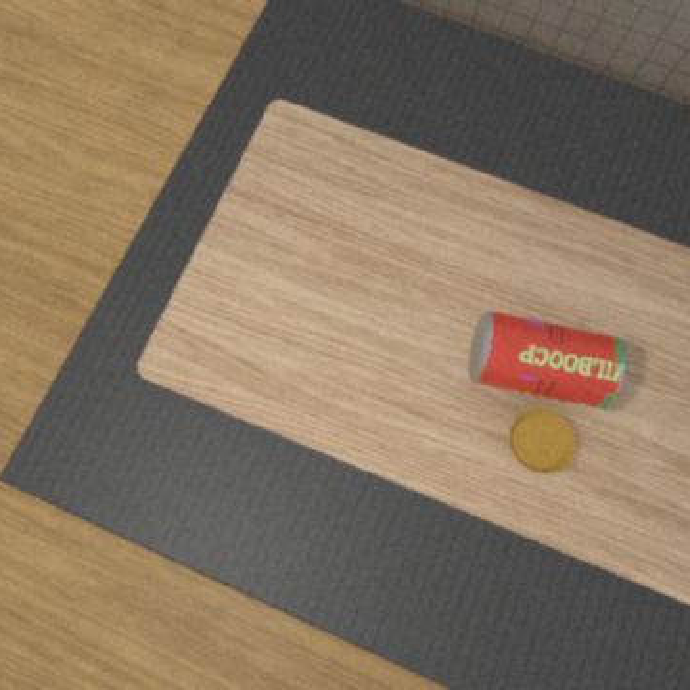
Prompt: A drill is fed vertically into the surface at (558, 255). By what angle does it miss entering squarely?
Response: approximately 0°

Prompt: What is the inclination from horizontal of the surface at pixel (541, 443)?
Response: approximately 0°

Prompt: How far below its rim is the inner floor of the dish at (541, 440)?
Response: approximately 0.011 m

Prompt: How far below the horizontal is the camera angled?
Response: approximately 71°

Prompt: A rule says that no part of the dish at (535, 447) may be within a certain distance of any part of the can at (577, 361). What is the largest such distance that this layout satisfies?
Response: approximately 0.009 m

